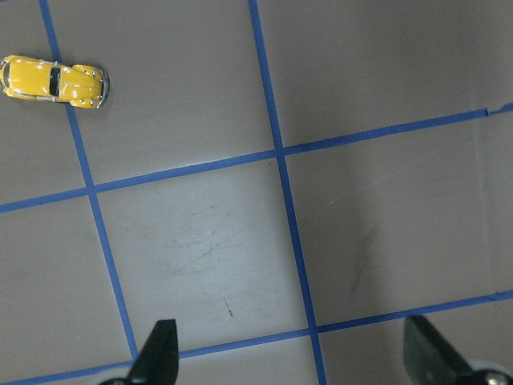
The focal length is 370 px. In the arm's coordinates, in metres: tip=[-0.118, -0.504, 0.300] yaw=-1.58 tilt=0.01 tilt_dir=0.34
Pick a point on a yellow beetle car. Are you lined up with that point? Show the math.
Yellow beetle car: at (27, 78)
Going straight down, the gripper lands at: (271, 213)
Error right in the image ~ -0.270 m
Error up in the image ~ 0.165 m
Image right, in the arm's axes = (cos(yaw), sin(yaw)) = (cos(-1.58), sin(-1.58)) = (-0.009, -1.000)
Image up, in the arm's axes = (-sin(yaw), cos(yaw)) = (1.000, -0.009)
Move = error right * image right + error up * image up = -0.270 * (-0.009, -1.000) + 0.165 * (1.000, -0.009) = (0.167, 0.269) m
Target = tip + move = (-0.118, -0.504) + (0.167, 0.269) = (0.049, -0.235) m
Length of the move = sqrt(0.167**2 + 0.269**2) = 0.317 m
Lined up (within 0.02 m)? 0.317 >= 0.02, so no
